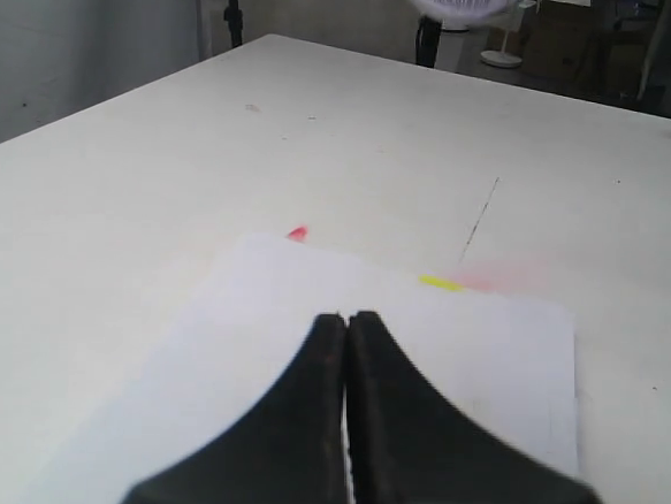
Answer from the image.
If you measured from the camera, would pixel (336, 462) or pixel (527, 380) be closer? Pixel (336, 462).
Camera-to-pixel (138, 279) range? 14.9 inches.
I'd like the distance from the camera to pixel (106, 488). 10.1 inches.
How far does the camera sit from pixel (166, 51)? 41.6 inches.
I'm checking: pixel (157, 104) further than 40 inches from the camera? Nope.
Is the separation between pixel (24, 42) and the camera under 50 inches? Yep.
